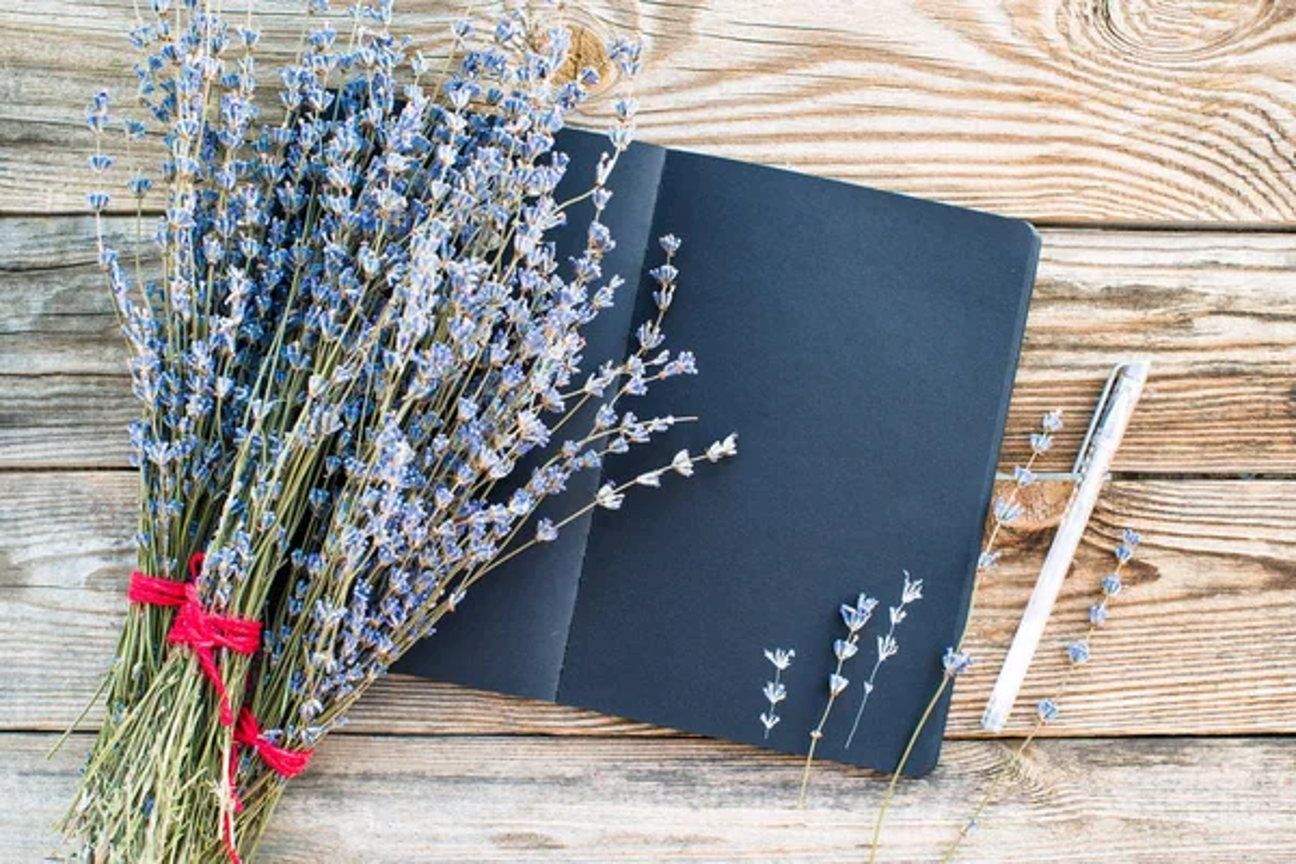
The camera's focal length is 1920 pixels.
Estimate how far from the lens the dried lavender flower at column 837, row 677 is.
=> Around 0.685 meters.
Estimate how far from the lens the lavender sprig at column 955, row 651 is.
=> Around 0.692 meters.
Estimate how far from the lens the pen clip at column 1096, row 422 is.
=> Around 0.710 meters.
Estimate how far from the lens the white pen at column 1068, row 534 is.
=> Around 0.703 meters.
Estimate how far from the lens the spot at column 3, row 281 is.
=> Around 0.704 meters.
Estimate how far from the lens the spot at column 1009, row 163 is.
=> Around 0.716 meters.
